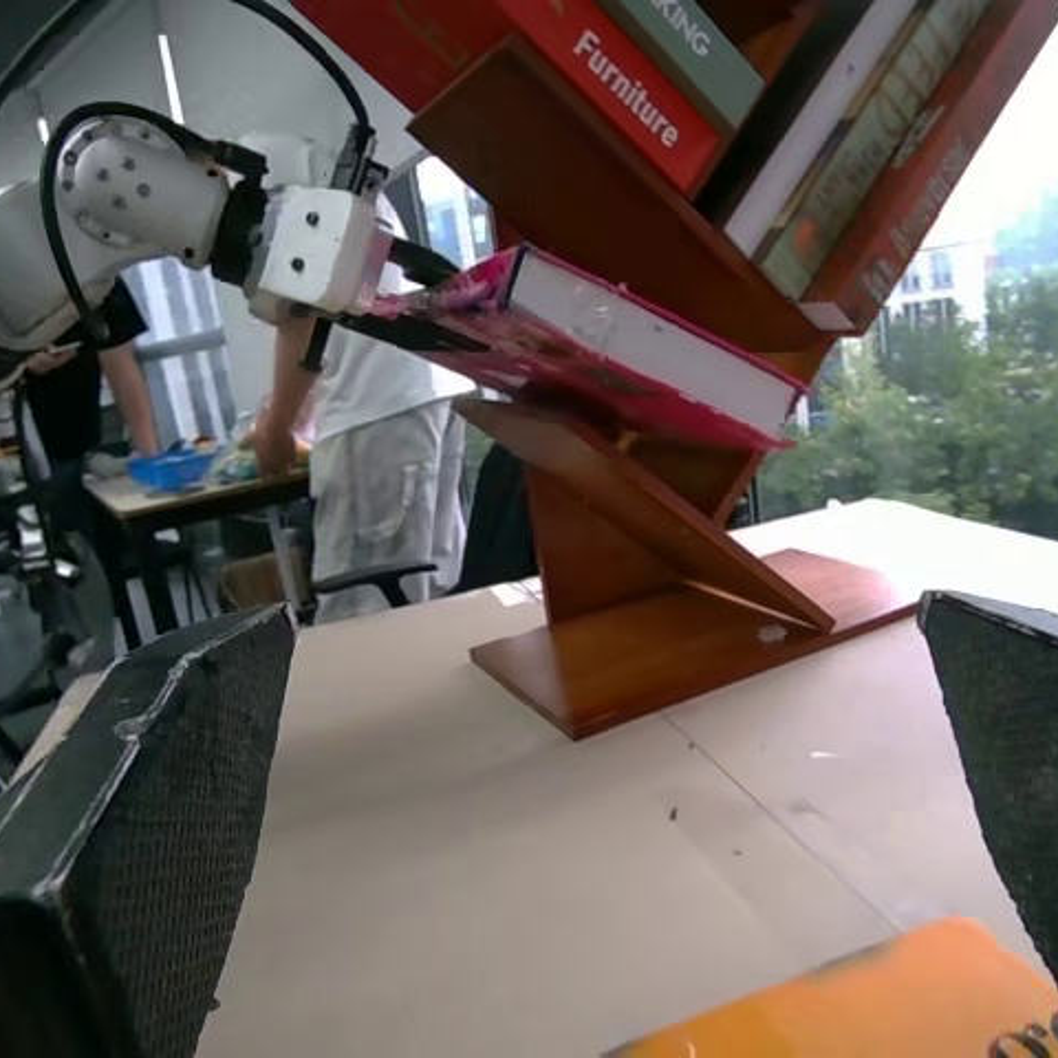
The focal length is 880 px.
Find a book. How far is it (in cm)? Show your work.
Location: (849, 292)
Edges: (904, 142), (960, 177)
Size in pixels = √((960 - 904)² + (177 - 142)²) = 66 px
Physical size ≈ 3.6 cm
Distance from the camera = focal length · physical size / size in pixels = 880 · 3.6 / 66 = 48.0 cm
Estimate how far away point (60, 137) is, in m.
0.376
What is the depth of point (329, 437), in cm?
134.6
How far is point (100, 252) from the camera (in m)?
0.402
